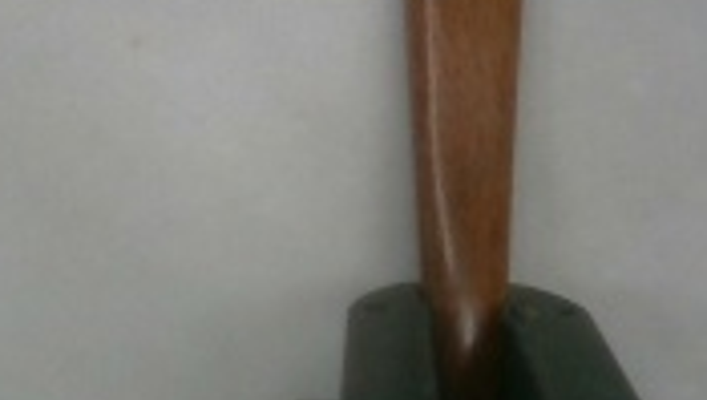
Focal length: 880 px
<question>Find the depth of point [587, 305].</question>
<answer>It's roughly 10.8 cm from the lens.</answer>
<question>how far away is point [660, 397] from the camera in this shot</question>
<answer>The depth is 10.6 cm.</answer>
<question>camera to point [18, 381] distance pls</question>
<answer>11.1 cm.</answer>
